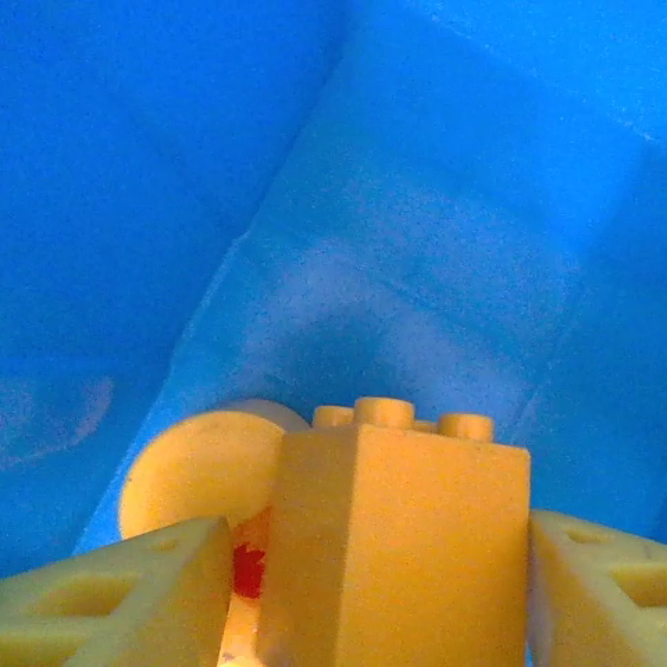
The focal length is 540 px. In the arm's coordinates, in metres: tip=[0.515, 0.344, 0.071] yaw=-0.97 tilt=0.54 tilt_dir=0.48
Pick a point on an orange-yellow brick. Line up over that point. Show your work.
Orange-yellow brick: pixel (400, 544)
Going straight down, the gripper lands at: (373, 539)
Offset right in the image ≈ 0.001 m
Offset up in the image ≈ 0.004 m
Image right, in the arm's axes = (cos(yaw), sin(yaw)) = (cos(-0.97), sin(-0.97)) = (0.565, -0.825)
Image up, in the arm's axes = (-sin(yaw), cos(yaw)) = (0.825, 0.565)
Move = offset right × image right + offset up × image up = 0.001 × (0.565, -0.825) + 0.004 × (0.825, 0.565) = (0.004, 0.001) m
New position = tip + move = (0.515, 0.344) + (0.004, 0.001) = (0.519, 0.345) m
Distance to move = √(0.004² + 0.001²) = 0.004 m
Lined up to begin with (within 0.02 m)? 0.004 < 0.02, so yes
